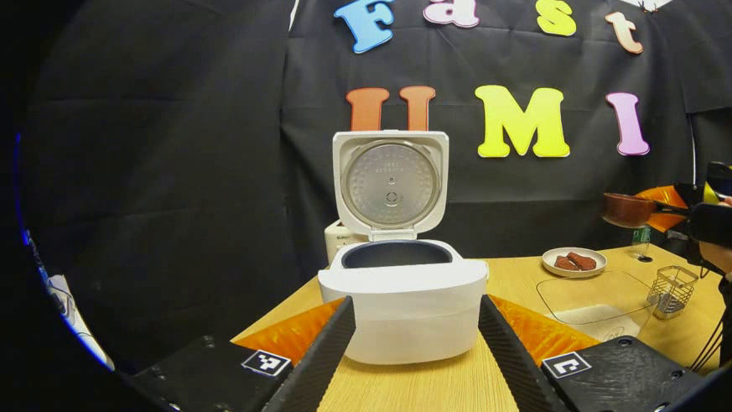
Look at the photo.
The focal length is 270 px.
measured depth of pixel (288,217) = 943 millimetres
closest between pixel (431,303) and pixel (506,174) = Pixel (431,303)
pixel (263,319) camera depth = 461 millimetres
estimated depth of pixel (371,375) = 316 millimetres
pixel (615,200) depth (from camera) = 242 millimetres
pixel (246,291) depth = 789 millimetres
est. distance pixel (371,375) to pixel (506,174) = 791 millimetres
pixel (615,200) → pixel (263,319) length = 638 millimetres
